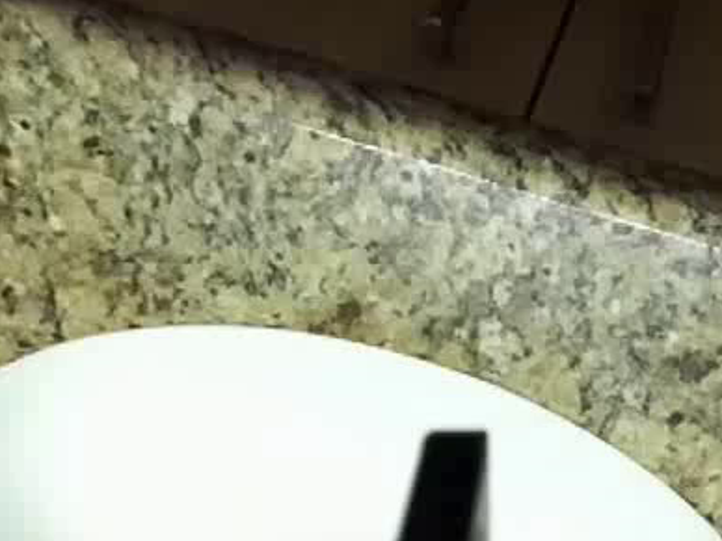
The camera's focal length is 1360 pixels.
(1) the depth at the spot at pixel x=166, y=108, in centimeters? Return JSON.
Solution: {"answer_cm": 51}
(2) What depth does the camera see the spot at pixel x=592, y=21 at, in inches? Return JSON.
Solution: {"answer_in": 27}
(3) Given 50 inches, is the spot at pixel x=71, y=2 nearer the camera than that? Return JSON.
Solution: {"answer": true}
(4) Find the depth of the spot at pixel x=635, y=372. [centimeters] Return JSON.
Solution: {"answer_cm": 51}
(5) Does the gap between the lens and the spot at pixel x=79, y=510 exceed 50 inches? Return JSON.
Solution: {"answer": false}
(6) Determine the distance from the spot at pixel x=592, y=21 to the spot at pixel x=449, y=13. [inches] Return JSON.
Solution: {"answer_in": 4}
